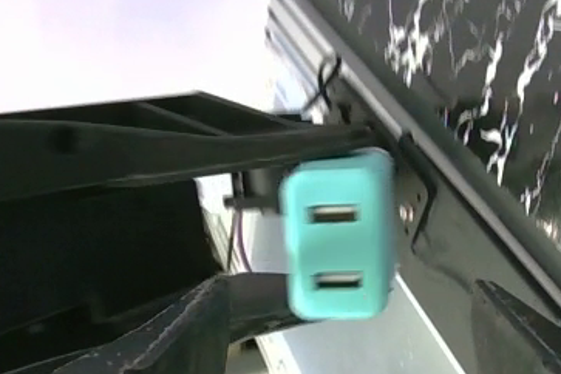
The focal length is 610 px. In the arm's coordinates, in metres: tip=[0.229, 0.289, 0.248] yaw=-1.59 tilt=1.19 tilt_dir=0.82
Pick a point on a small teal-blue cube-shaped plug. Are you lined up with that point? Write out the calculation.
Small teal-blue cube-shaped plug: at (339, 220)
Going straight down, the gripper lands at: (380, 280)
Error right in the image ≈ -0.009 m
Error up in the image ≈ 0.015 m
Image right, in the arm's axes = (cos(yaw), sin(yaw)) = (cos(-1.59), sin(-1.59)) = (-0.019, -1.000)
Image up, in the arm's axes = (-sin(yaw), cos(yaw)) = (1.000, -0.019)
Move = error right × image right + error up × image up = -0.009 × (-0.019, -1.000) + 0.015 × (1.000, -0.019) = (0.015, 0.009) m
Goal = tip + move = (0.229, 0.289) + (0.015, 0.009) = (0.244, 0.298) m
Distance to move = √(0.015² + 0.009²) = 0.017 m
Lined up (within 0.02 m)? 0.017 < 0.02, so yes
